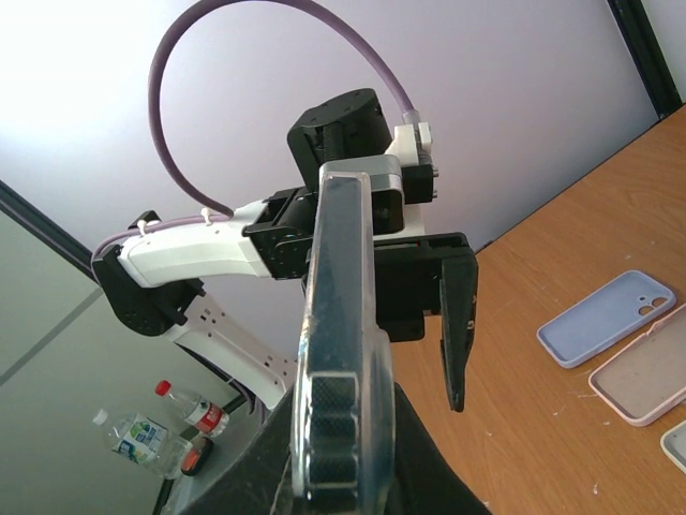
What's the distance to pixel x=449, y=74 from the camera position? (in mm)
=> Somewhere near 734 millimetres.
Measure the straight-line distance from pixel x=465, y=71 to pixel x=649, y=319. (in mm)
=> About 491 millimetres.
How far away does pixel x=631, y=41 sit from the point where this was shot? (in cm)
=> The camera is 71.6 centimetres from pixel x=631, y=41.
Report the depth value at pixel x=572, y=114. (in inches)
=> It's about 30.7 inches away.
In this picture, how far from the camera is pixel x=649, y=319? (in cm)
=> Somewhere near 48.1 centimetres.
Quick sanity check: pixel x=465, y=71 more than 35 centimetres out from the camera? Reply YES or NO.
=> YES.
